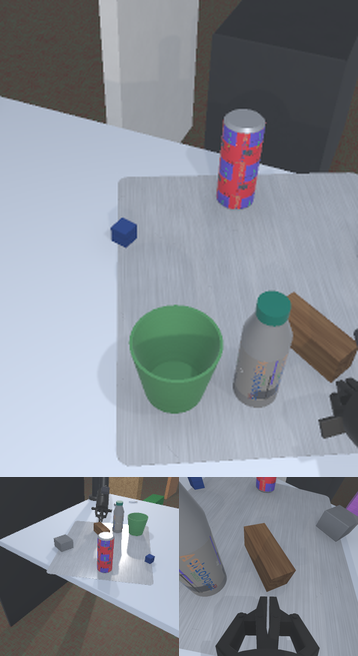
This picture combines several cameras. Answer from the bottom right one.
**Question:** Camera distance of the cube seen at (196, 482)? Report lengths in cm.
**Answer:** The cube seen at (196, 482) is at a depth of 26.0 cm.

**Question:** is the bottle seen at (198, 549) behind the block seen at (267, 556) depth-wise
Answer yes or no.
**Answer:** No

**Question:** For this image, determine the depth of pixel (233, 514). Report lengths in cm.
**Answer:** From the lens, pixel (233, 514) is about 23.9 cm away.

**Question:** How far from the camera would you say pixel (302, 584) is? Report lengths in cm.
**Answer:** Measured from the camera, pixel (302, 584) is 17.1 cm away.

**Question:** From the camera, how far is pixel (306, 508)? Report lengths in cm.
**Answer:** Pixel (306, 508) lies at roughly 29.6 cm from the camera.

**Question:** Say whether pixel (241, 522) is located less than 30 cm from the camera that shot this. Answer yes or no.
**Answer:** Yes

